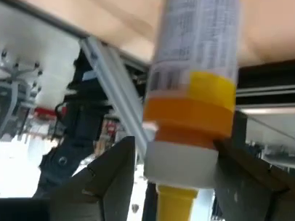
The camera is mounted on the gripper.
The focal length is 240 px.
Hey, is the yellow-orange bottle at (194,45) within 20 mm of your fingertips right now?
no
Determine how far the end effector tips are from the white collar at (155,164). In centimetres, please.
approx. 2.2 cm
